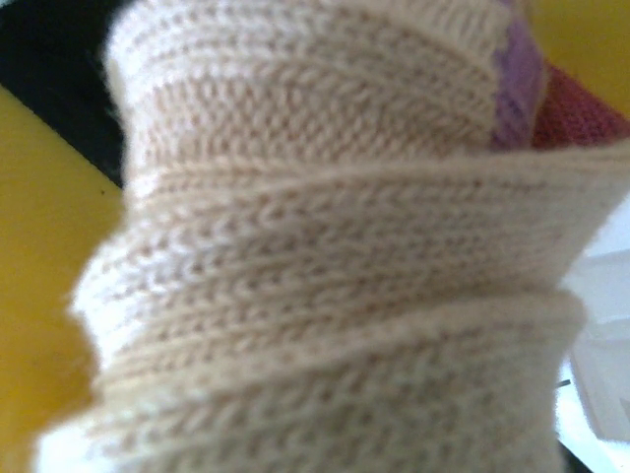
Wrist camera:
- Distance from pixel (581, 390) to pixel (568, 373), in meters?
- 0.015 m.
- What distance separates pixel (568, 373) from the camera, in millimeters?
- 297 mm.
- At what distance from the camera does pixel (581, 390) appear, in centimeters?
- 28.5 cm.
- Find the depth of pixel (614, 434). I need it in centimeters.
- 25.7 cm.
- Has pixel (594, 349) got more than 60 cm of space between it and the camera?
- No.
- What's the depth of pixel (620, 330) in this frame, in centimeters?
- 29.6 cm.
